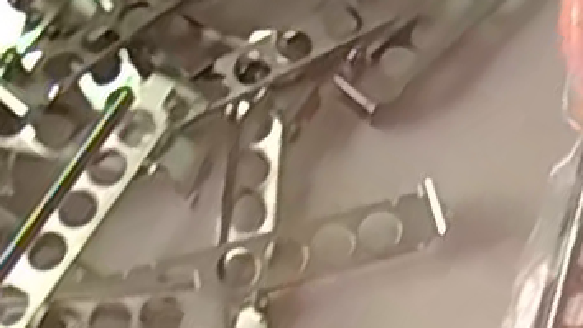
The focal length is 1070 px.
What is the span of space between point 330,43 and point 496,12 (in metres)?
0.063

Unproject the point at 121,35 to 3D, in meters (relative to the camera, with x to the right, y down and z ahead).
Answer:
(-0.056, -0.043, 0.363)

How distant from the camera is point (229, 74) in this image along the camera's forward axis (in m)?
0.367

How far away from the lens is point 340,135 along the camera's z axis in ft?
1.203

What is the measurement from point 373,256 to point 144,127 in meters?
0.084

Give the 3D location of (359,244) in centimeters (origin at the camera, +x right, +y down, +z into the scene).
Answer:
(2.2, 2.6, 34.2)

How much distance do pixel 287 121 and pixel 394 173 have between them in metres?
0.040

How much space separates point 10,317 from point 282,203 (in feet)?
0.297

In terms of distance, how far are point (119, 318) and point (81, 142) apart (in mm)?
60

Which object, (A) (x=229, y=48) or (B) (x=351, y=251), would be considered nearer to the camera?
(B) (x=351, y=251)

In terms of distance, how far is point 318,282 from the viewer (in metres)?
0.342

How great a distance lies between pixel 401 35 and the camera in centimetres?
37.0

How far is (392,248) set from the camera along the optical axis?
0.341m

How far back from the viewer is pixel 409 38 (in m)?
0.370

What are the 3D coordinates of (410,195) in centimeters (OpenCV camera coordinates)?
(3.8, 1.0, 34.2)

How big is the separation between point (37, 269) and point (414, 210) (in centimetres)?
11.7

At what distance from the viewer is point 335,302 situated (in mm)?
341

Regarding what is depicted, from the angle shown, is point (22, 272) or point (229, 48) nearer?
point (22, 272)

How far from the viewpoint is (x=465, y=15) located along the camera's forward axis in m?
0.376

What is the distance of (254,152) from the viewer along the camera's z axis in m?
0.360
